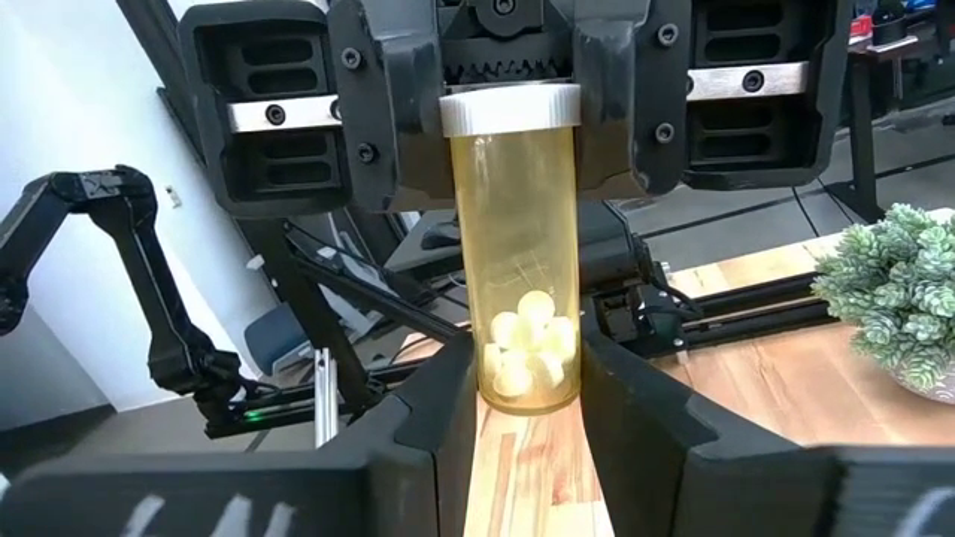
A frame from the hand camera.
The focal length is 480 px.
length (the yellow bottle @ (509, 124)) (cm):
6
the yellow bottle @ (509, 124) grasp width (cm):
2
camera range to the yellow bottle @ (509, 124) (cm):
8
